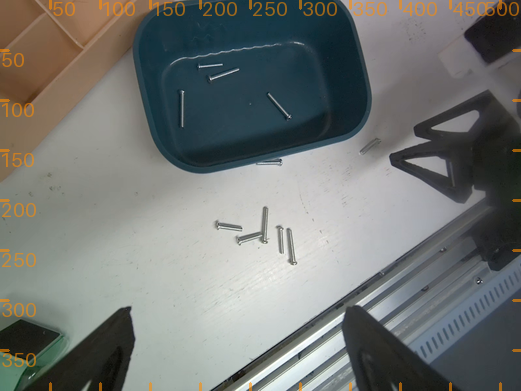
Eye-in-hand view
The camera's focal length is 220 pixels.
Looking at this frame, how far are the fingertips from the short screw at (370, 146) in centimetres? Close to 31.1 centimetres.
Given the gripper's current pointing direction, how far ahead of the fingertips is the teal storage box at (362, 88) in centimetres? About 22.3 centimetres along the axis.
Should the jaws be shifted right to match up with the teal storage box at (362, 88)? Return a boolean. True
